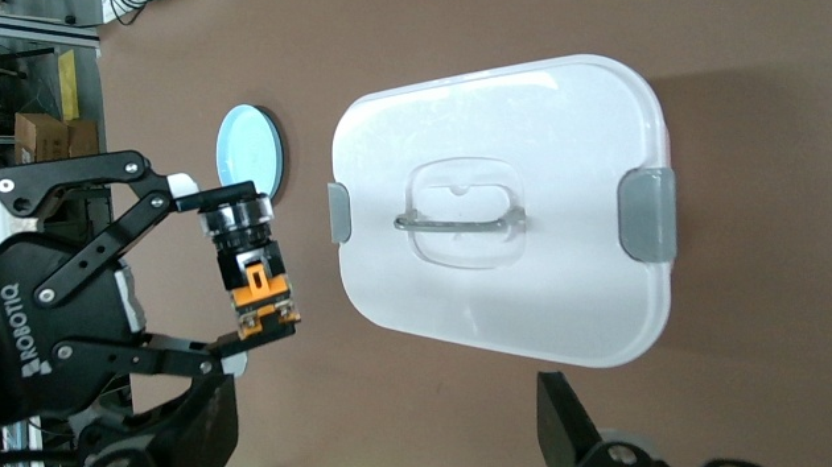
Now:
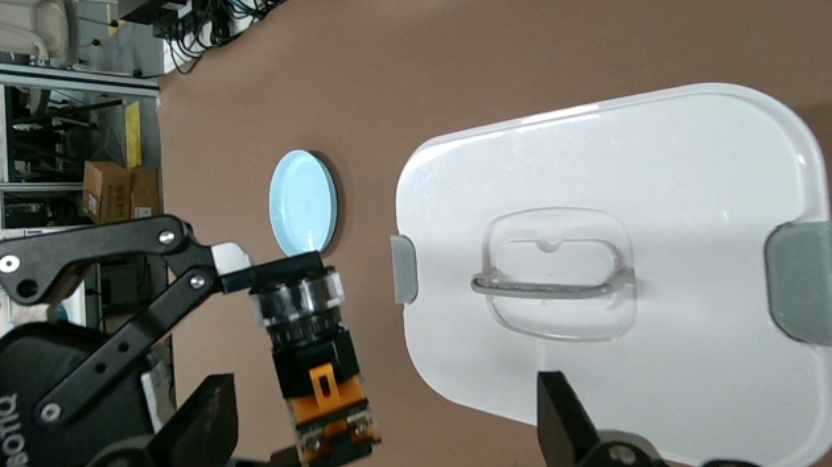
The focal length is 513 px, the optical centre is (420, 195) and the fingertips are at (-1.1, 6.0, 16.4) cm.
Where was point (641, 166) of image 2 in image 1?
[531, 123]
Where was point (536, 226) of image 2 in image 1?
[450, 173]
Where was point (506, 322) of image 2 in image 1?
[424, 255]
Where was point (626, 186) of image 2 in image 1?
[520, 139]
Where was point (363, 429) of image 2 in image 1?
[287, 312]
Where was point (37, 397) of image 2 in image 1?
[35, 285]
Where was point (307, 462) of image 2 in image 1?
[244, 335]
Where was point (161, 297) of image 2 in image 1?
[128, 214]
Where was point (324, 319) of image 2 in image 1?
[256, 232]
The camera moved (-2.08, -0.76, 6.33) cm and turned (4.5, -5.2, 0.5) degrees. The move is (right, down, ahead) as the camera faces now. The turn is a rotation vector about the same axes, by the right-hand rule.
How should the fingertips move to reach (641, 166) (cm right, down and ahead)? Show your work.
In image 1: (531, 123)
Lens distortion: small
Without the rotation = (531, 123) rotated by (-4.5, 5.2, -0.5) degrees = (579, 161)
Parallax in x = 579 - 641 = -62 px
Pixels from centre = 579 - 420 = 159 px
Depth = (focal length * move right - pixels from centre * move ahead) / parallax = (513 * (-2.08) - 159 * 6.33) / (-62) = (-1067.04 - 1006.47) / (-62) = -2073.51 / (-62) = 33.4 cm
Right of the camera = (x - centre x) * depth / focal length = (641 - 420) * 33.4 / 513 = 14.4 cm
Down from the camera = (y - centre y) * depth / focal length = (166 - 195) * 33.4 / 513 = -1.9 cm
From the fingertips = (right, down, depth) - fingertips = (14.4, -1.9, 33.4) - (-1.1, 6.0, 16.4) = (15.5, -7.9, 17.0) cm
Between the fingers? no
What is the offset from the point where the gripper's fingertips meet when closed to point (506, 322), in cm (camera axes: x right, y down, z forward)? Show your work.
In image 1: (424, 255)
Lens distortion: small
Without the rotation = (424, 255) rotated by (-4.5, 5.2, -0.5) degrees = (472, 296)
Parallax in x = 472 - 506 = -34 px
Pixels from centre = 472 - 420 = 52 px
Depth = (focal length * move right - pixels from centre * move ahead) / parallax = (513 * (-2.08) - 52 * 6.33) / (-34) = (-1067.04 - 329.16) / (-34) = -1396.2 / (-34) = 41.1 cm
Right of the camera = (x - centre x) * depth / focal length = (506 - 420) * 41.1 / 513 = 6.9 cm
Down from the camera = (y - centre y) * depth / focal length = (322 - 195) * 41.1 / 513 = 10.2 cm
From the fingertips = (right, down, depth) - fingertips = (6.9, 10.2, 41.1) - (-1.1, 6.0, 16.4) = (8.0, 4.2, 24.7) cm
Between the fingers? no
